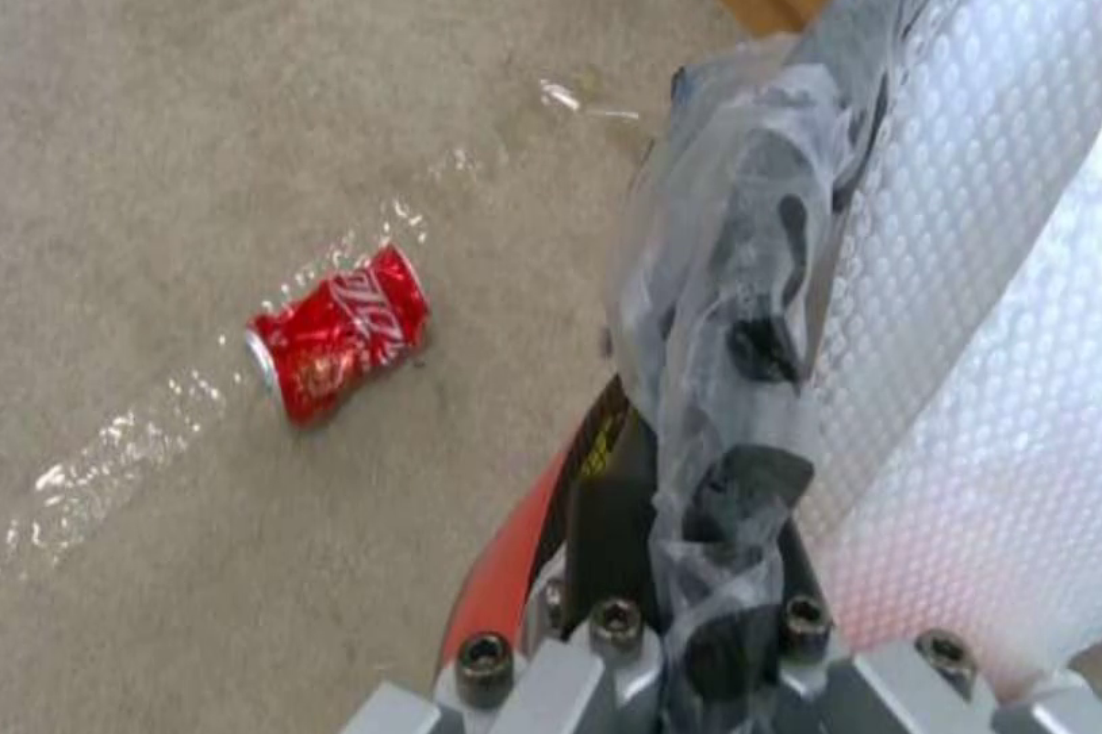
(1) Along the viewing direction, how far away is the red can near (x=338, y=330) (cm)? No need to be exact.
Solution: 49 centimeters.
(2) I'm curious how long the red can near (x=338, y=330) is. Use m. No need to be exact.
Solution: around 0.12 meters
